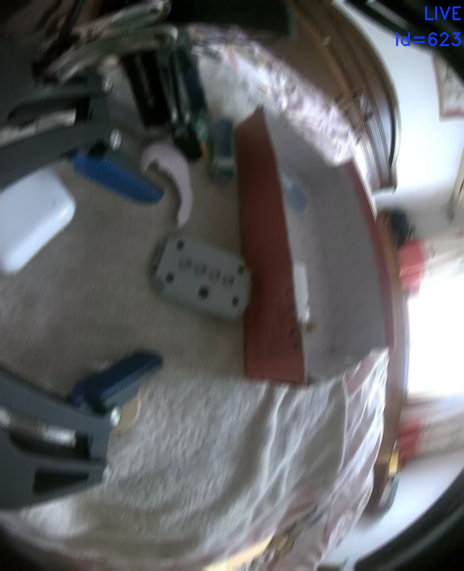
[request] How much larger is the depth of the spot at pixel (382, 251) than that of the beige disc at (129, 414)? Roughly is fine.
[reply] Something like 0.12 m.
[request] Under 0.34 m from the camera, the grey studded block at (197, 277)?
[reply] Yes
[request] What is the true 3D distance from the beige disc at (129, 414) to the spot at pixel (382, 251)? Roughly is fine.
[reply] Close to 0.30 m.
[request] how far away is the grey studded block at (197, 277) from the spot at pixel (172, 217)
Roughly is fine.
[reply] 0.05 m
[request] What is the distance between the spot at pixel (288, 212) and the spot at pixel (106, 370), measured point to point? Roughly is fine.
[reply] Around 0.25 m.
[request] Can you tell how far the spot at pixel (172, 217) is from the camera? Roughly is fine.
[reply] 0.15 m.
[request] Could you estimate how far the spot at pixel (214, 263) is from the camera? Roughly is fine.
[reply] 0.14 m from the camera.
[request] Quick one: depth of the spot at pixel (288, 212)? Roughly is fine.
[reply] I'd say 0.25 m.
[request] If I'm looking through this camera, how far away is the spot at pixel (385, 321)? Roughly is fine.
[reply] I'd estimate 0.20 m.
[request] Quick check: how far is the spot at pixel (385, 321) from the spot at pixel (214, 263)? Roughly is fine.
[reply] Somewhere around 0.22 m.
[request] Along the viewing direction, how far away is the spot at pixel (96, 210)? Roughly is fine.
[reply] Roughly 0.11 m.
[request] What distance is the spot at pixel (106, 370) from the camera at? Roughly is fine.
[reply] Approximately 0.08 m.
